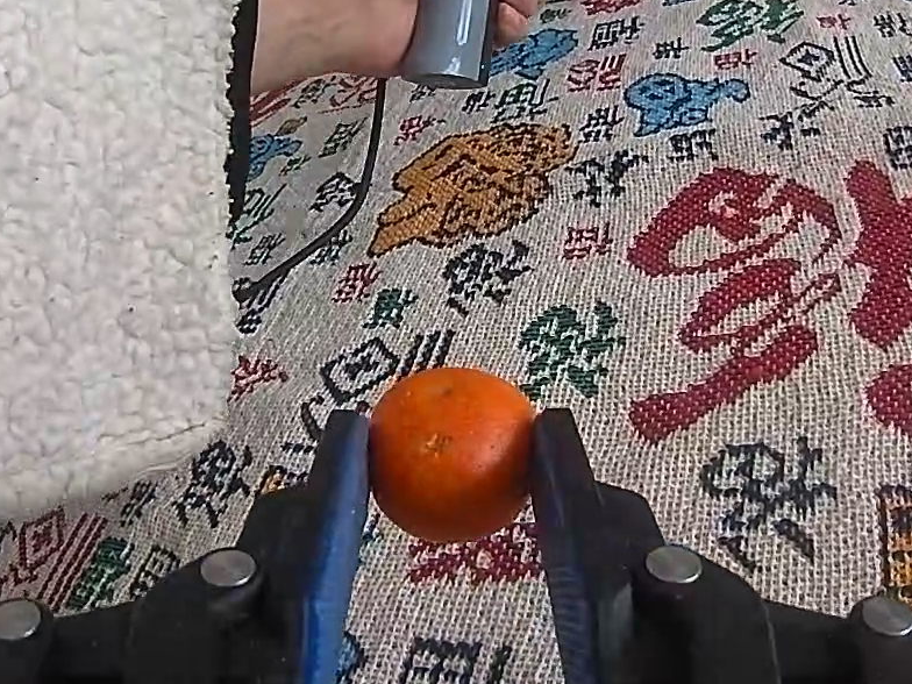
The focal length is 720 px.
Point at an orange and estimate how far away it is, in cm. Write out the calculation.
Location: (450, 436)
Endpoints: (443, 542), (456, 368)
Size in pixels = sqrt((456 - 443)^2 + (542 - 368)^2) = 174 px
True size: about 3.1 cm
Distance = focal length * true size / size in pixels = 720 * 3.1 / 174 = 12.8 cm
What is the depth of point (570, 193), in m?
0.283
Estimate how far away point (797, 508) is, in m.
0.149
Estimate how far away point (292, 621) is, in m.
0.071
